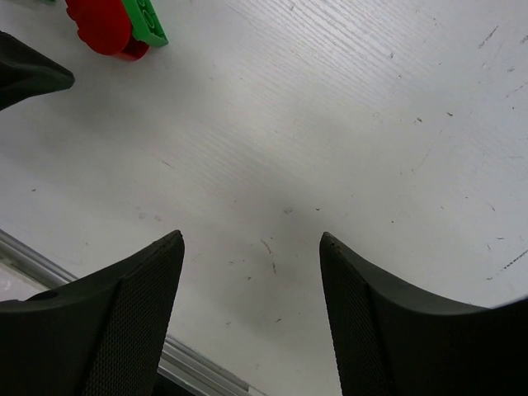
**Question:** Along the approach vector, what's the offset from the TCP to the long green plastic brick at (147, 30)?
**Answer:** 153 mm

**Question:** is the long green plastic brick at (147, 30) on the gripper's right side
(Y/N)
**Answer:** N

